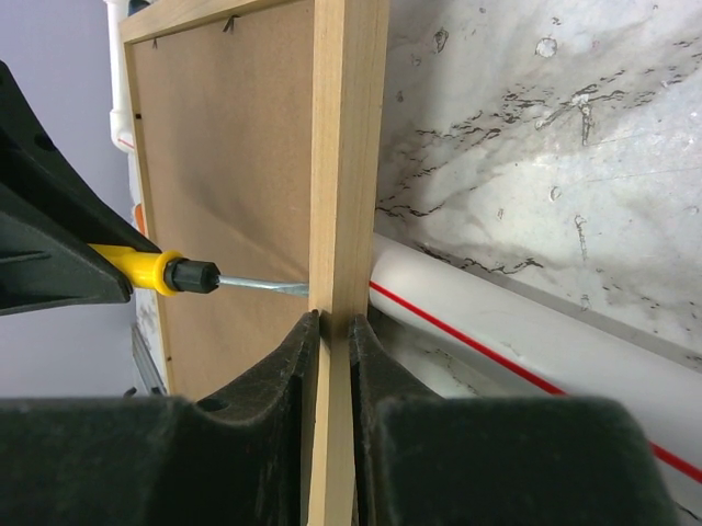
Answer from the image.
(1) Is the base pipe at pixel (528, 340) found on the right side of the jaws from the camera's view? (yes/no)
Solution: yes
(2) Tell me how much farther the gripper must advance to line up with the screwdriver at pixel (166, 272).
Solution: About 3.1 centimetres along the axis.
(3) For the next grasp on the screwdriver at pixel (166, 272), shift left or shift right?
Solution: I'm going with left.
